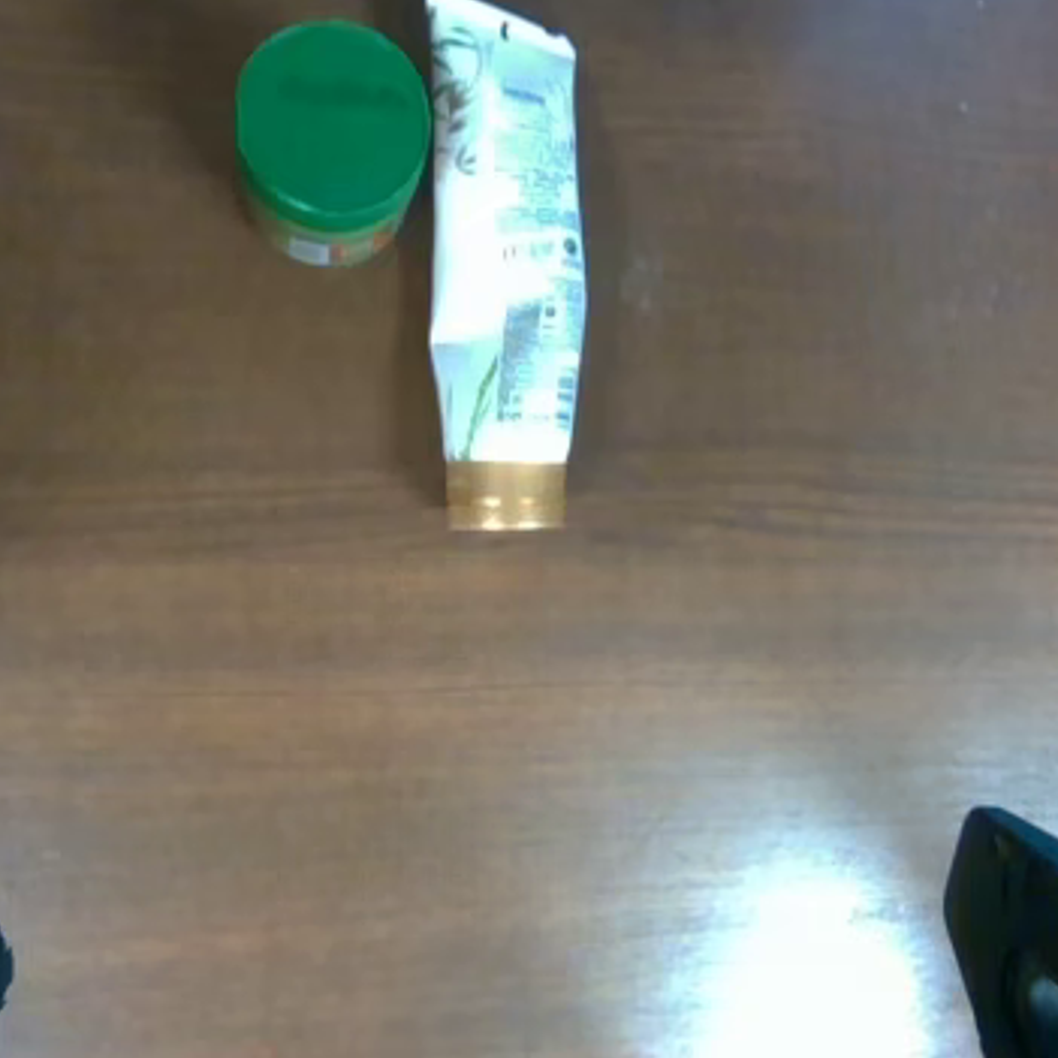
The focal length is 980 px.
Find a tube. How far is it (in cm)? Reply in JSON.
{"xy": [507, 305], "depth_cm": 38.6}
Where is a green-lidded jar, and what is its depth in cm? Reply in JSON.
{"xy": [333, 97], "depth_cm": 32.9}
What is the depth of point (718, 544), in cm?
44.5
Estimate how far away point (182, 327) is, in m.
0.404
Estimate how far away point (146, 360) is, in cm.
40.2
